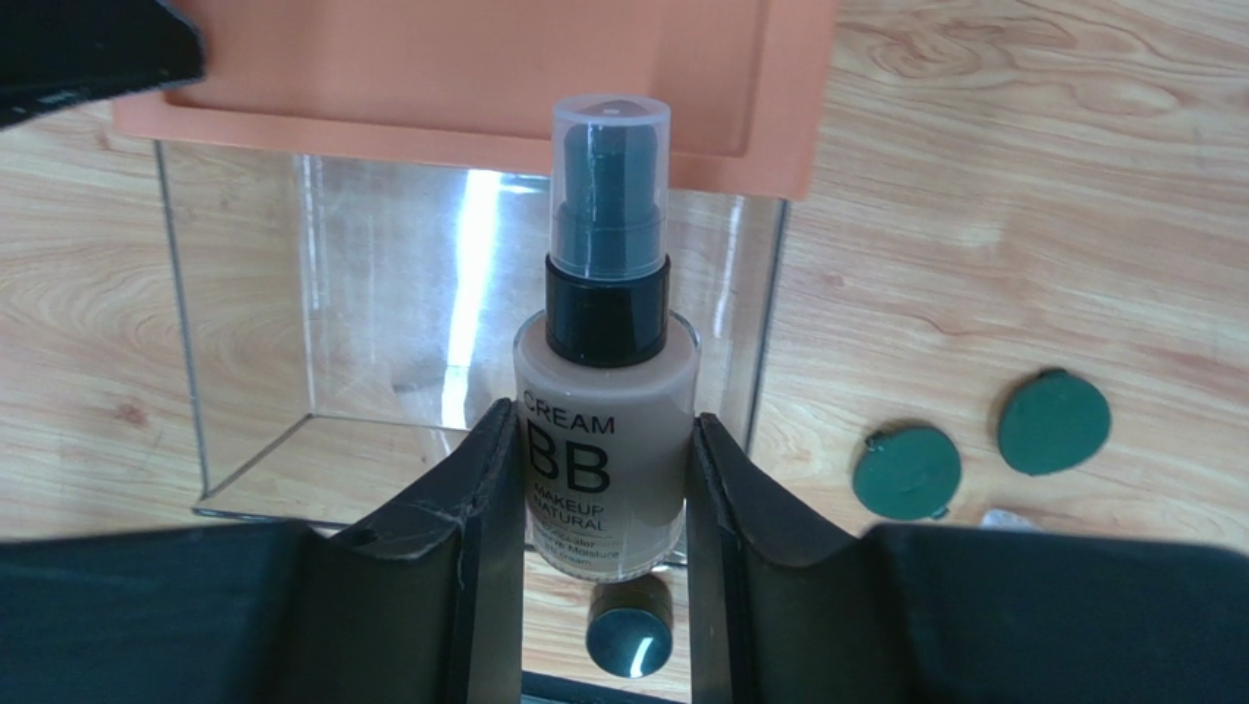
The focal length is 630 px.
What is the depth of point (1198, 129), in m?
0.266
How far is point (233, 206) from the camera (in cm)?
30.1
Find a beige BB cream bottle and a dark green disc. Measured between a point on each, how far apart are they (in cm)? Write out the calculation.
Beige BB cream bottle: pixel (604, 355), depth ≈ 11.4 cm
Dark green disc: pixel (1056, 414), depth ≈ 29.9 cm
Difference across the image ≈ 21.4 cm
Depth difference = 29.9 - 11.4 = 18.5 cm
Straight-line distance = √(difference across the image² + depth difference²) = √(21.4² + 18.5²) = 28.3 cm
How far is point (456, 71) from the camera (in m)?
0.141
